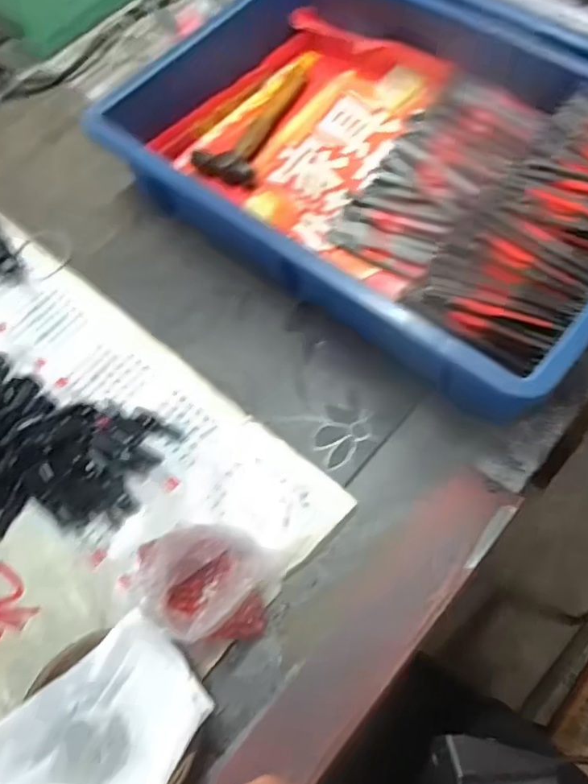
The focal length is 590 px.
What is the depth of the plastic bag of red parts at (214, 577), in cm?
38.3
